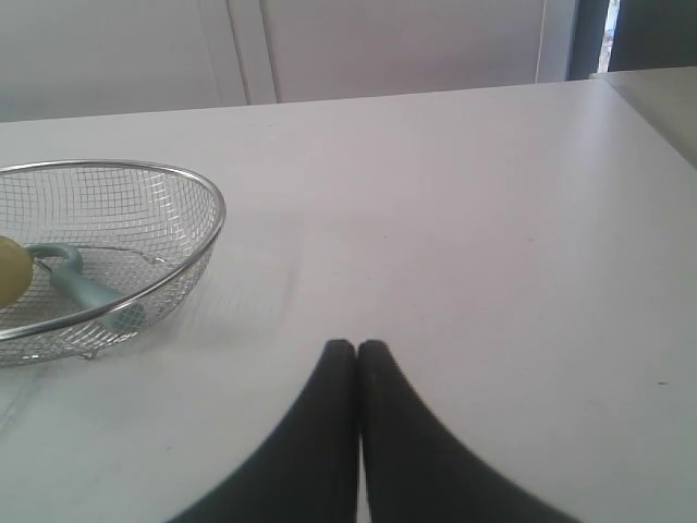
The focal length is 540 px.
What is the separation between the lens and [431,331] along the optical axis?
1.157ft

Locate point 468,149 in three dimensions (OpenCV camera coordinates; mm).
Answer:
(126, -92, 559)

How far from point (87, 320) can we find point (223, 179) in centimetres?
27.9

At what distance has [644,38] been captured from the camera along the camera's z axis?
0.911 metres

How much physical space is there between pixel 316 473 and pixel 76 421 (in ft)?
0.996

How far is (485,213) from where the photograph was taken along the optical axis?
46.1cm

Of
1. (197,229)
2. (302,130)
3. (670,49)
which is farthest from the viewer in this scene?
(670,49)

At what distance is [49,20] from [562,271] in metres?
1.019

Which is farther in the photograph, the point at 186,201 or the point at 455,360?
the point at 186,201

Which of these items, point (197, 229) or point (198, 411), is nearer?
point (198, 411)

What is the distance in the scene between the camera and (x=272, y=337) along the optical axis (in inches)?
14.23

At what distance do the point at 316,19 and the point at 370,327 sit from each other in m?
0.778

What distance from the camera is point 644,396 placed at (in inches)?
11.82

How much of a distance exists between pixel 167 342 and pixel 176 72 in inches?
31.87

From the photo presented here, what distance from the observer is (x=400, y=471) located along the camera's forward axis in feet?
0.229

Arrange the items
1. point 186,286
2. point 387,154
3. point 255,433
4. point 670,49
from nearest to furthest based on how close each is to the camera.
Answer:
point 255,433 < point 186,286 < point 387,154 < point 670,49

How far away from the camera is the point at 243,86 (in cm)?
105.5

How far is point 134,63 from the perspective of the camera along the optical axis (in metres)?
1.036

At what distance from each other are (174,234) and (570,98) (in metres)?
0.482

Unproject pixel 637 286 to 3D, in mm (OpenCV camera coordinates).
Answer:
(199, 33, 372)

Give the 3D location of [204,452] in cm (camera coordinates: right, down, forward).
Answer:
(-7.8, 11.7, 29.4)

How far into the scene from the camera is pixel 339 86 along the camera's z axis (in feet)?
3.436

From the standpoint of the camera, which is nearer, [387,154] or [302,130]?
[387,154]
